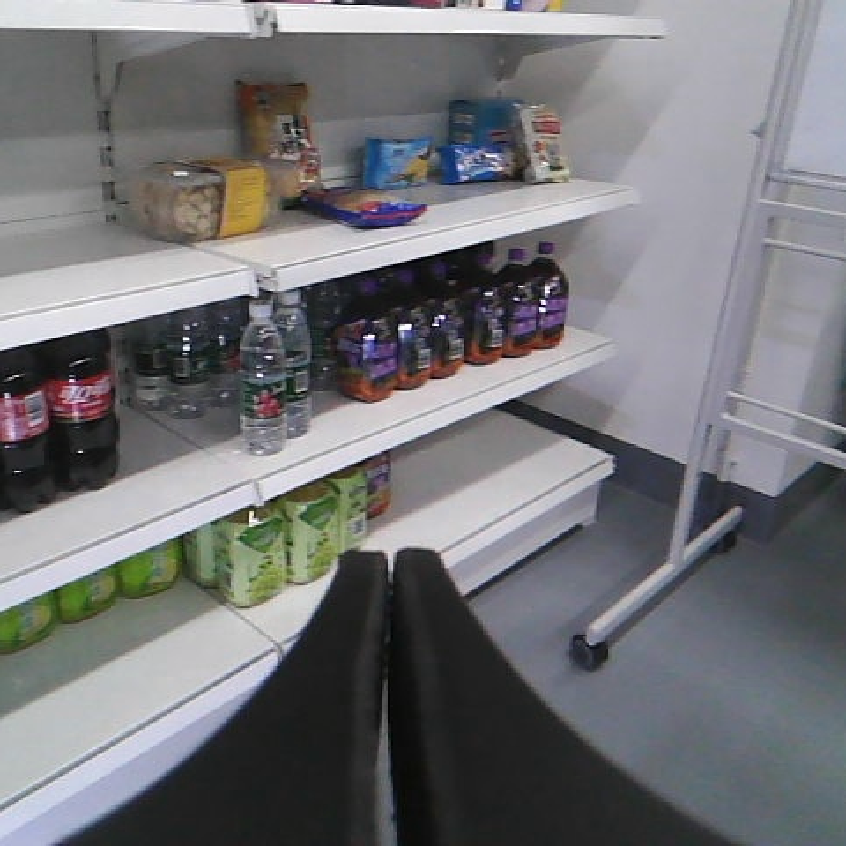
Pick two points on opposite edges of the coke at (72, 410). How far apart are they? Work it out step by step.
Physical size ≈ 7.6 cm
Endpoints: (50, 412), (113, 407)
Apparent size = √((113 − 50)² + (412 − 407)²) = 63 px
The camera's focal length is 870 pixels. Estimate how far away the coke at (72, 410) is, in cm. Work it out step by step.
Depth = focal length × physical size ÷ apparent size = 870 × 7.6 ÷ 63 = 105.0 cm
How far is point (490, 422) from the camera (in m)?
1.943
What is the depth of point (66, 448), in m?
1.098
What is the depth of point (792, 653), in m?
1.529
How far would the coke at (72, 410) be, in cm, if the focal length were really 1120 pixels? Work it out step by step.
Depth = focal length × physical size ÷ apparent size = 1120 × 7.6 ÷ 63 = 135.1 cm
